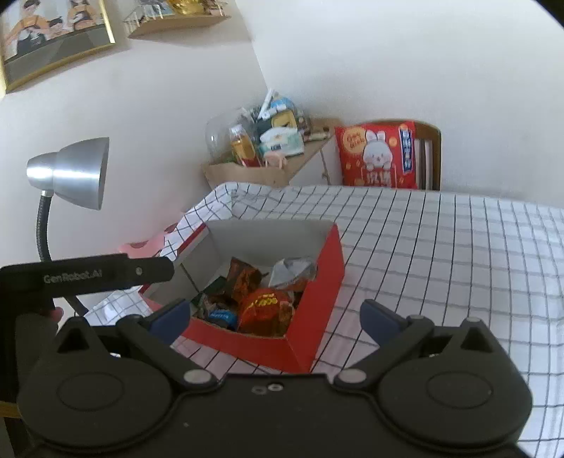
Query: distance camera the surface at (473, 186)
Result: 0.955 metres
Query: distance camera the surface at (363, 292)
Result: 0.394 metres
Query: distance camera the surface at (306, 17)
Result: 0.850 metres
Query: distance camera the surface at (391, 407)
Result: 0.043 metres
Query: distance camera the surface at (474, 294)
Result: 0.310 metres
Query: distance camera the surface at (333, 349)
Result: 0.333 metres
